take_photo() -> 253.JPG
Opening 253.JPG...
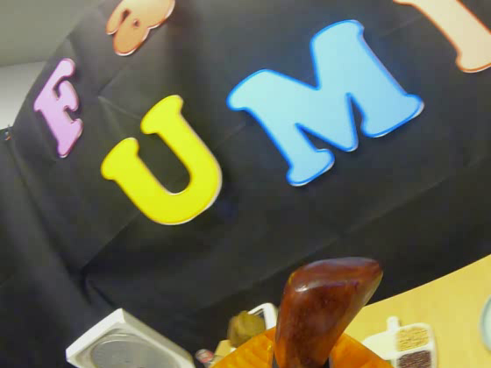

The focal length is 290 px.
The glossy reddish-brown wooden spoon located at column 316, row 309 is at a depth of 6.8 cm.
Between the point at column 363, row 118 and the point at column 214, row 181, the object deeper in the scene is the point at column 214, row 181.
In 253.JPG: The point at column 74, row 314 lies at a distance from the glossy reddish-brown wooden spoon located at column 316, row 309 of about 129.3 cm.
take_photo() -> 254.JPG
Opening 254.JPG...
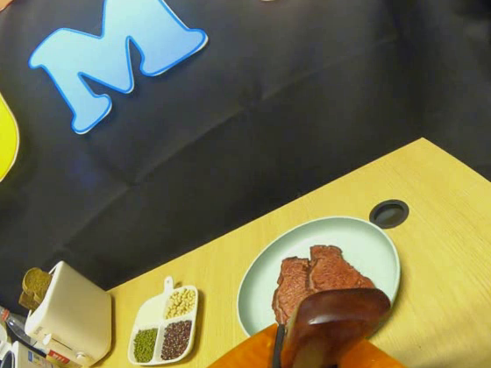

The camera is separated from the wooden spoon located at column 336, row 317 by 6.8 cm.
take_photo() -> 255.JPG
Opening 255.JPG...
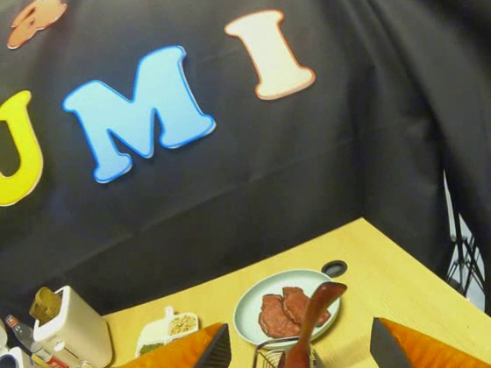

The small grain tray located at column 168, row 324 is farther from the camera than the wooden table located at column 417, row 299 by 17.3 cm.
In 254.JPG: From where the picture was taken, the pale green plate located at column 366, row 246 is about 30.3 cm away.
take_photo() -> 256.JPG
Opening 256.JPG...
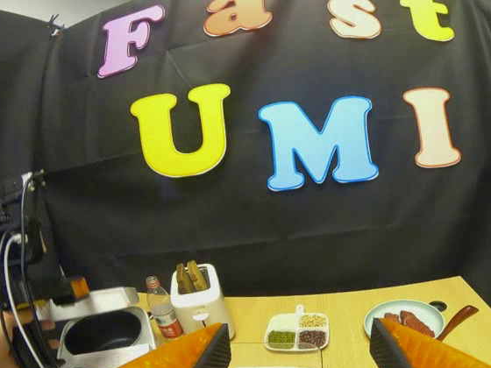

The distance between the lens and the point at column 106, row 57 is 87.7 cm.
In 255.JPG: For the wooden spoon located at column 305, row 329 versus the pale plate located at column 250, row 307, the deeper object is the pale plate.
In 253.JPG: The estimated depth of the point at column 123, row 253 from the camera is 82.9 cm.
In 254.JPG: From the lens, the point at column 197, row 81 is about 52.5 cm away.
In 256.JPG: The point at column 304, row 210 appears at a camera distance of 86.9 cm.
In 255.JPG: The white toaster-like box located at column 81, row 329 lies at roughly 45.3 cm from the camera.
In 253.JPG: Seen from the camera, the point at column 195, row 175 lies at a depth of 69.5 cm.
